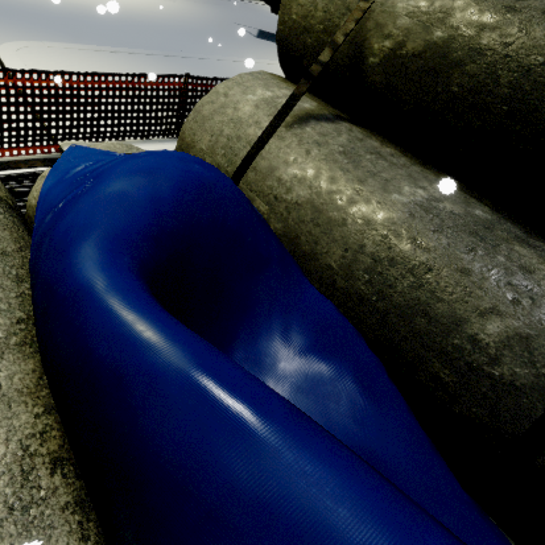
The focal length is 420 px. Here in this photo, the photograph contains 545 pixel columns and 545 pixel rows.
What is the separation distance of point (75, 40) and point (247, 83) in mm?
8680

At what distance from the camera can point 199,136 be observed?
4.57 meters

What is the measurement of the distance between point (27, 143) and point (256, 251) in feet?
17.4

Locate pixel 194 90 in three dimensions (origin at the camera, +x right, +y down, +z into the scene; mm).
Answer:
(-1267, -2970, 6552)

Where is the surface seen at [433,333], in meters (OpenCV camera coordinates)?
(1.11, 0.40, 3.00)

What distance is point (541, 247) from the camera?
3107mm

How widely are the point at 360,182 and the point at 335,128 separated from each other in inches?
32.2

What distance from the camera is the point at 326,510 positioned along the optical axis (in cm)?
88

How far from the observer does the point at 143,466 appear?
38.1 inches

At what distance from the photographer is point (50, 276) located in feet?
4.09

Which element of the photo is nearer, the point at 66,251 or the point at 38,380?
the point at 66,251

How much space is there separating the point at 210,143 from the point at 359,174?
1.76m

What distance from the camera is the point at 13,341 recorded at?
1584mm

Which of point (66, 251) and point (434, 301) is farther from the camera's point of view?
point (434, 301)

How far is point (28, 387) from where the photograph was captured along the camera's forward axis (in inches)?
58.0

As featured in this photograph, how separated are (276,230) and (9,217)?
7.21ft

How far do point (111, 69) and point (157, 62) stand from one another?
1557 mm

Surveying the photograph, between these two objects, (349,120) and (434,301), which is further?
(349,120)

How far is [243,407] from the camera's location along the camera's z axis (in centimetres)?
95

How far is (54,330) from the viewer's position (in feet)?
3.79

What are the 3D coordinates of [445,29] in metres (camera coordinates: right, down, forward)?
(1.43, -2.01, 3.31)

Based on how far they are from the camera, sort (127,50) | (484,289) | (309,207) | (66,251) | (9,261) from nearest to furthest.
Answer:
(66,251) → (9,261) → (484,289) → (309,207) → (127,50)

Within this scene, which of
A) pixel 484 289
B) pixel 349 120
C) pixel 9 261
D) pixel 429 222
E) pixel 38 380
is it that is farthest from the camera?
pixel 349 120
